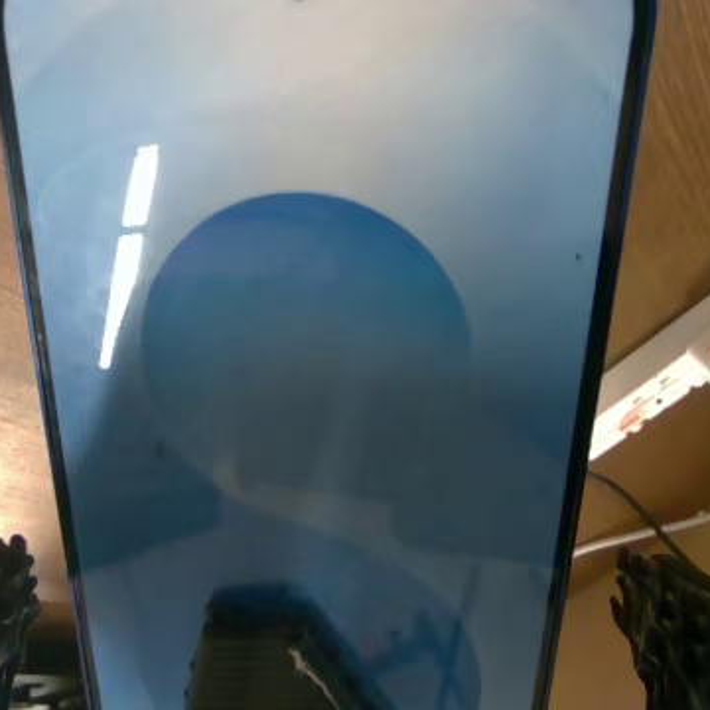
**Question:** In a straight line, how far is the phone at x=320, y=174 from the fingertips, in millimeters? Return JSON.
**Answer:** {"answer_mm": 59}

